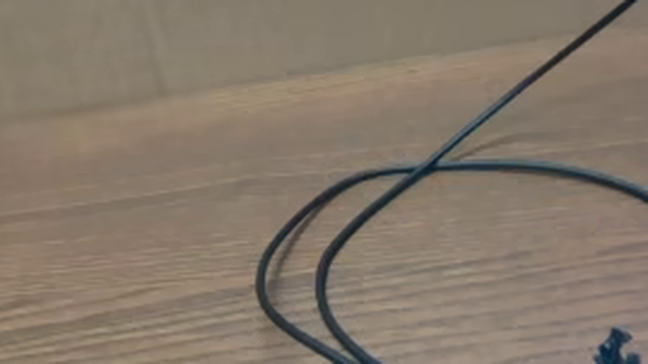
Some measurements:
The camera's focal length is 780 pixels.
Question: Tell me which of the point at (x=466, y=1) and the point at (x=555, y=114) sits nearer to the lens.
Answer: The point at (x=555, y=114)

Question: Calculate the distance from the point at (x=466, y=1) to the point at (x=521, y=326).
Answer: 31.7 cm

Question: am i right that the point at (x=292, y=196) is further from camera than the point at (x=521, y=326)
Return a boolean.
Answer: True

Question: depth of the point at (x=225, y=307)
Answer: 40.3 cm

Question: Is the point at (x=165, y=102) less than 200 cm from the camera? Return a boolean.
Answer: True

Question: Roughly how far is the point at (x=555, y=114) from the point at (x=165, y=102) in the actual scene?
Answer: 30.1 cm

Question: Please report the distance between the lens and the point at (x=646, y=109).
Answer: 50.7 cm

